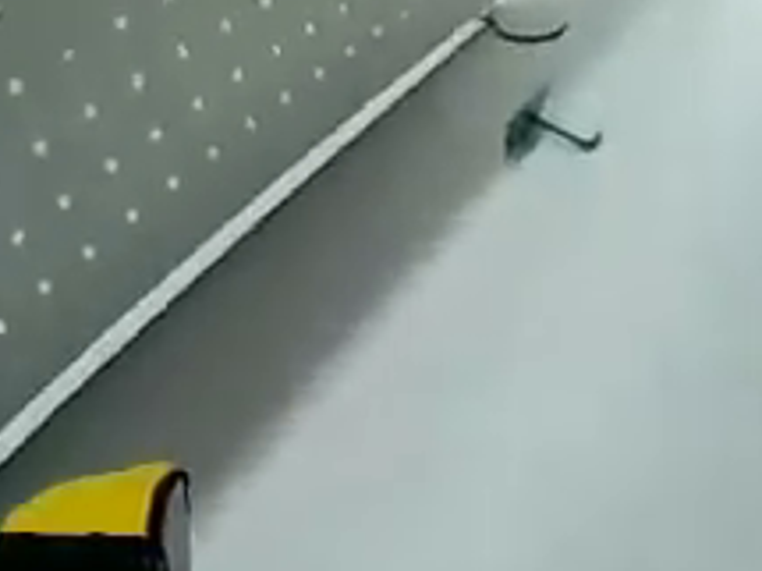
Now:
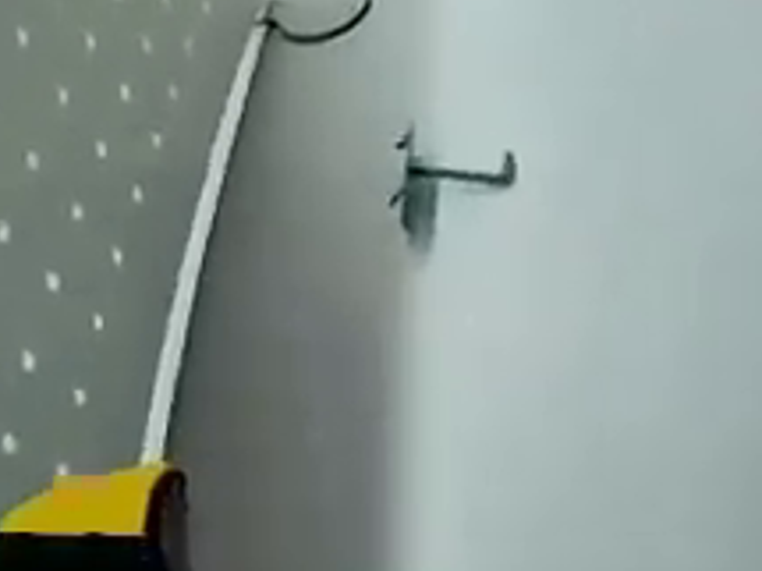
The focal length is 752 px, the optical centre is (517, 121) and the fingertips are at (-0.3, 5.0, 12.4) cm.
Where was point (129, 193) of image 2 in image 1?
[312, 69]
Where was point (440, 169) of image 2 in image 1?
[550, 124]
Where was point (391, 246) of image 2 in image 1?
[493, 161]
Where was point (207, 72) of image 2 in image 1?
[421, 25]
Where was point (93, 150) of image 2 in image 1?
[302, 27]
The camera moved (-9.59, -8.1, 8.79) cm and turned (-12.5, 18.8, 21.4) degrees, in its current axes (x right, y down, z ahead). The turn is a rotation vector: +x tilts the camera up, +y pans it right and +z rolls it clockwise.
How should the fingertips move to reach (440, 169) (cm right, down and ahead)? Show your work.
Same point in image 1: (550, 124)
Lens distortion: small
With the camera's turn undone = (550, 124) rotated by (12.5, -18.8, -21.4) degrees = (267, -8)
Shift in y = -8 - 169 = -177 px
Pixels from centre = -8 - 121 = -129 px
Depth = (focal length × move down - pixels from centre × move ahead) / shift = (752 × (-8.1) - (-129) × 8.79) / (-177) = (-6091.2 - (-1133.91)) / (-177) = -4957.29 / (-177) = 28.0 cm
Right of the camera = (x - centre x) × depth / focal length = (440 - 517) × 28.0 / 752 = -2.9 cm
Down from the camera = (y - centre y) × depth / focal length = (169 - 121) × 28.0 / 752 = 1.8 cm
Offset = (right, down, depth) - fingertips = (-2.9, 1.8, 28.0) - (-0.3, 5.0, 12.4) = (-2.6, -3.2, 15.6) cm
Between the fingers? no
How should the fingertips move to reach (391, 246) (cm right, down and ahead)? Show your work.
Same point in image 1: (493, 161)
Lens distortion: small
With the camera's turn undone = (493, 161) rotated by (12.5, -18.8, -21.4) degrees = (223, 51)
Shift in y = 51 - 246 = -195 px
Pixels from centre = 51 - 121 = -70 px
Depth = (focal length × move down - pixels from centre × move ahead) / shift = (752 × (-8.1) - (-70) × 8.79) / (-195) = (-6091.2 - (-615.3)) / (-195) = -5475.9 / (-195) = 28.1 cm
Right of the camera = (x - centre x) × depth / focal length = (391 - 517) × 28.1 / 752 = -4.7 cm
Down from the camera = (y - centre y) × depth / focal length = (246 - 121) × 28.1 / 752 = 4.7 cm
Offset = (right, down, depth) - fingertips = (-4.7, 4.7, 28.1) - (-0.3, 5.0, 12.4) = (-4.4, -0.3, 15.7) cm
Between the fingers? no
